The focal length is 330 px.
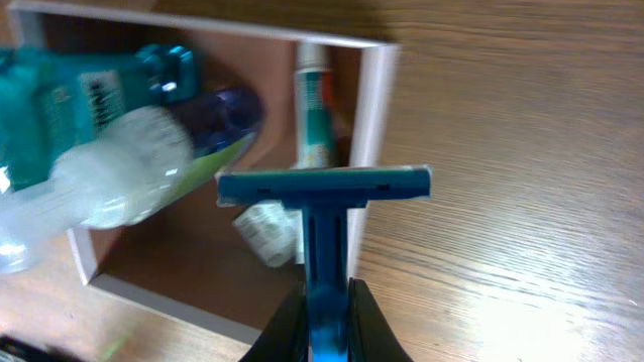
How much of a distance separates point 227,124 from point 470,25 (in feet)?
0.513

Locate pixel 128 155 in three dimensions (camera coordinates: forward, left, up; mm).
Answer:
(155, 92, 12)

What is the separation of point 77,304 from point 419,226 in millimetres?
468

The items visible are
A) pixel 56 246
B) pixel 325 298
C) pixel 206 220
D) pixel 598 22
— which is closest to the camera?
pixel 325 298

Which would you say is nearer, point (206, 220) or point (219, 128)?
point (219, 128)

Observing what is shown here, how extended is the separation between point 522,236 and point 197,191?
10.28 inches

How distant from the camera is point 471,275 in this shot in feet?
0.818

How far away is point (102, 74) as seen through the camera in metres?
0.177

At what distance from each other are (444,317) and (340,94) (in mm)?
199

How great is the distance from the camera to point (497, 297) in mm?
250

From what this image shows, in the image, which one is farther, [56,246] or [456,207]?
[56,246]

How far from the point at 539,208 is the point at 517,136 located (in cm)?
5.2

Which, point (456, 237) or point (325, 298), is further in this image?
point (456, 237)

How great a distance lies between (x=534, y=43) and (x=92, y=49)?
27.1 cm

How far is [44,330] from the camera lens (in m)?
0.496

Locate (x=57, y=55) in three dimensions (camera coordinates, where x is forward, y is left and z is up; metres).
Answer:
(0.160, 0.132, 0.062)

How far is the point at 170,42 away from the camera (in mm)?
247

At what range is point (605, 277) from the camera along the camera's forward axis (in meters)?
0.221

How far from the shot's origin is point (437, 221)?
241 millimetres

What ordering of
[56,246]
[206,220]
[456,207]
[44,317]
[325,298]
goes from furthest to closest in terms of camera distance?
[44,317], [56,246], [206,220], [456,207], [325,298]

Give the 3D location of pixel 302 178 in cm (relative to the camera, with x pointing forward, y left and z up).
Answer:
(6.4, 0.4, 0.0)

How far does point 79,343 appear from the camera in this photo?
0.478 m

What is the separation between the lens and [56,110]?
15.3 cm
